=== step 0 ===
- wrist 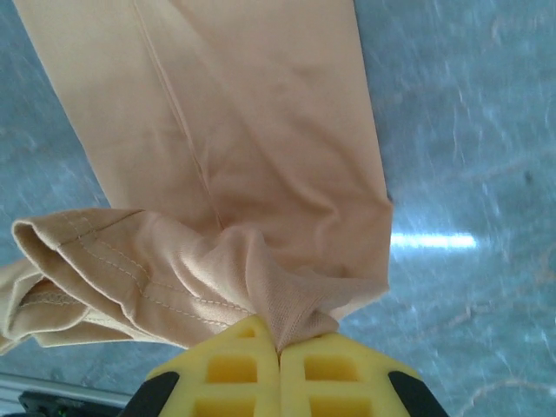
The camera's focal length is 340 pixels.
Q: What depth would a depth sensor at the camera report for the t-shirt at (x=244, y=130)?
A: Roughly 8.4 inches.
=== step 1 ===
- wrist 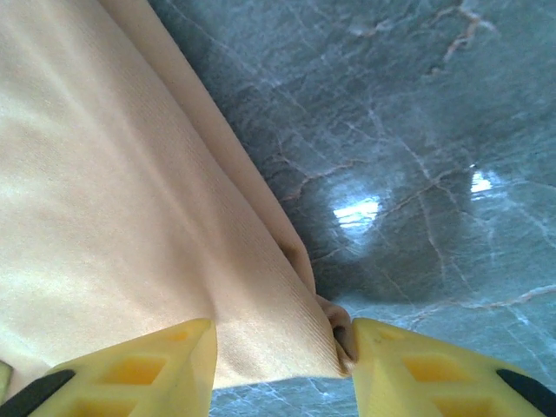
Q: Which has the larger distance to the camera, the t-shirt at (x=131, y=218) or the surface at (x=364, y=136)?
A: The t-shirt at (x=131, y=218) is further away.
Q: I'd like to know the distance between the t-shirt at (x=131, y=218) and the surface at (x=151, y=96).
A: They're about 1.5 inches apart.
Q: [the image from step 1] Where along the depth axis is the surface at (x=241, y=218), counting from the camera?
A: It's roughly 3.2 inches from the lens.
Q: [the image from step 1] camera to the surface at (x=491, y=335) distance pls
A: Roughly 3.7 inches.
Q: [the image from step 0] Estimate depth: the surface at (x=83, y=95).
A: Around 9.5 inches.
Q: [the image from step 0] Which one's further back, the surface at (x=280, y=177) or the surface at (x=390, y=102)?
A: the surface at (x=280, y=177)
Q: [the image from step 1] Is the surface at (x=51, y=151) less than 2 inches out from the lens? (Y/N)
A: N
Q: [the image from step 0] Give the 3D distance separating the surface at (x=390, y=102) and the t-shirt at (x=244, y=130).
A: Around 3.5 inches.
